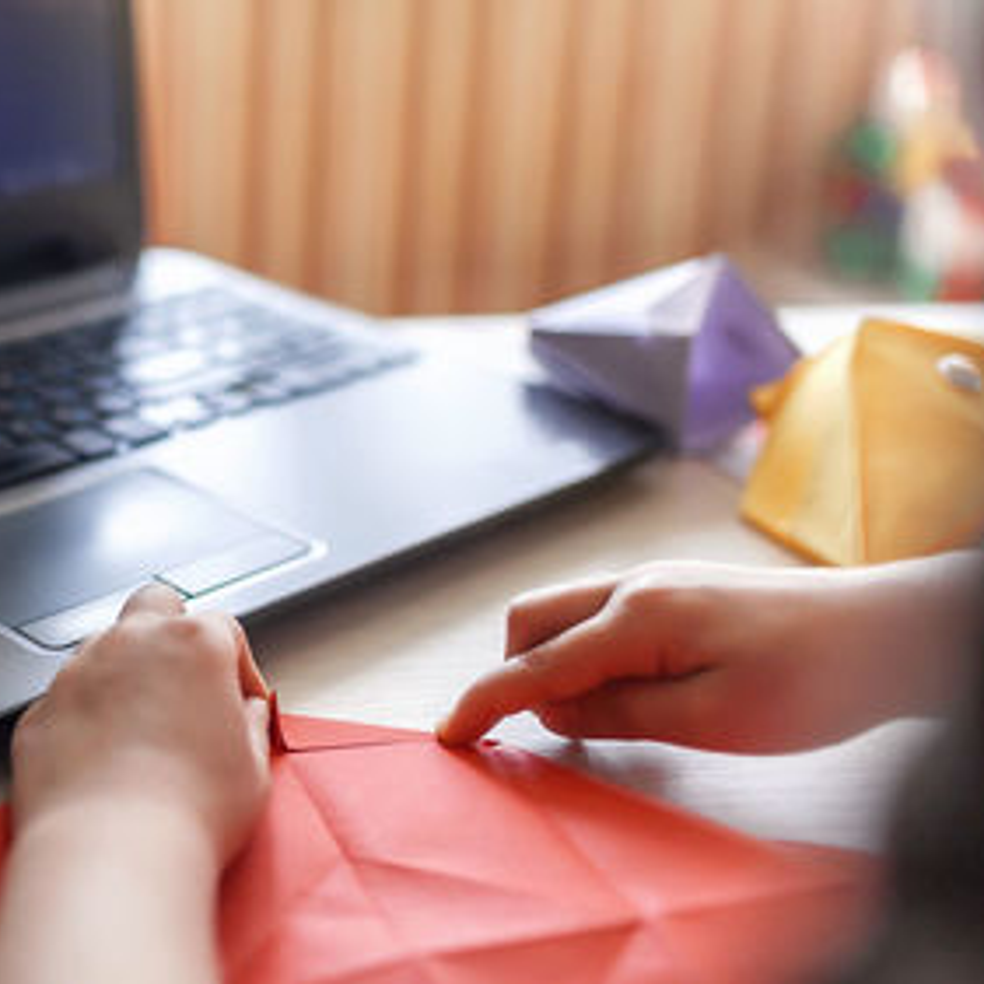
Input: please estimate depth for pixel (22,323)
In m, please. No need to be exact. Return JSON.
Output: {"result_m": 0.90}
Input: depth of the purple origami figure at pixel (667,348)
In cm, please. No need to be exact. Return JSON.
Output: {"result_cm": 84}
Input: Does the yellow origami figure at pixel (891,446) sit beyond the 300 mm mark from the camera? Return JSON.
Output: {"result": true}
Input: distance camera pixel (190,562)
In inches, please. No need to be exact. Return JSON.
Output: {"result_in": 29}
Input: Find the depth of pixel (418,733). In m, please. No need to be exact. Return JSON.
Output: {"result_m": 0.68}
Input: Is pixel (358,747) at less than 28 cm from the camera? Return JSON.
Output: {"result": false}
